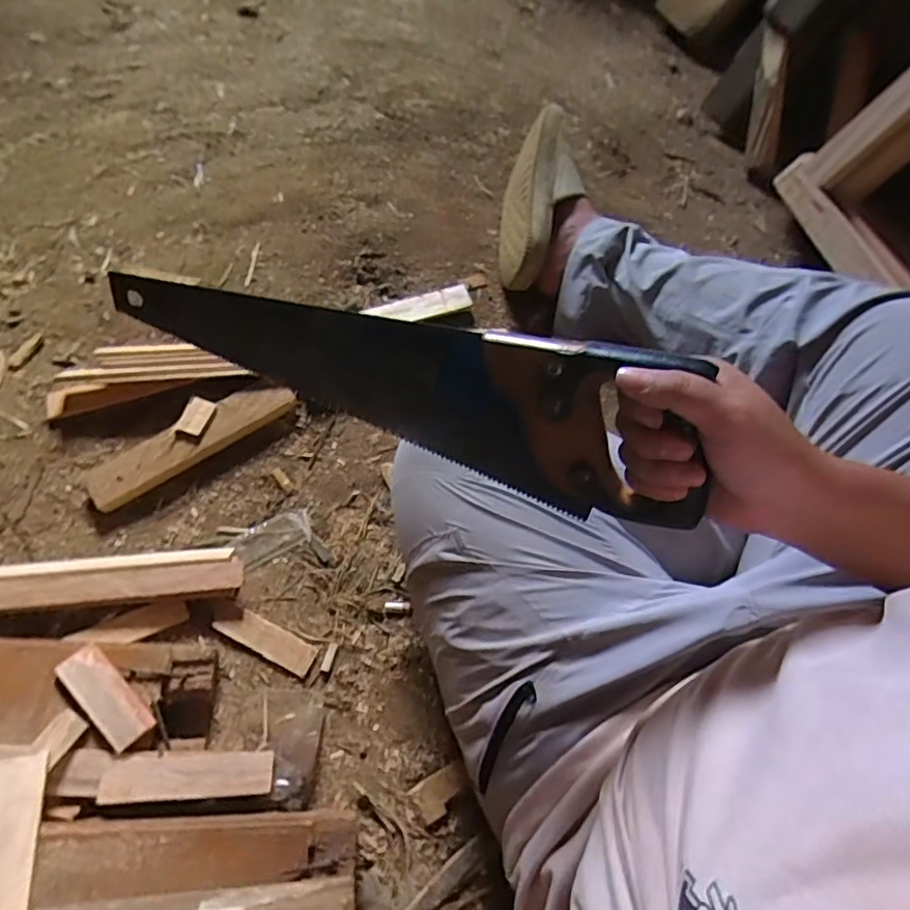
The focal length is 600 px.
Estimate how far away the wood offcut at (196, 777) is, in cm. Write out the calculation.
Endpoints: (99, 782), (273, 772)
True size ≈ 16.0 cm
Apparent size = √((273 - 99)² + (782 - 772)²) = 174 px
Distance = focal length · true size / apparent size = 600 · 16.0 / 174 = 55.2 cm
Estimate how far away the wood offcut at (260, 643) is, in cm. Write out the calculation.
Endpoints: (215, 612), (312, 664)
True size ≈ 12.0 cm
Apparent size = √((312 - 215)² + (664 - 612)²) = 110 px
Distance = focal length · true size / apparent size = 600 · 12.0 / 110 = 65.5 cm
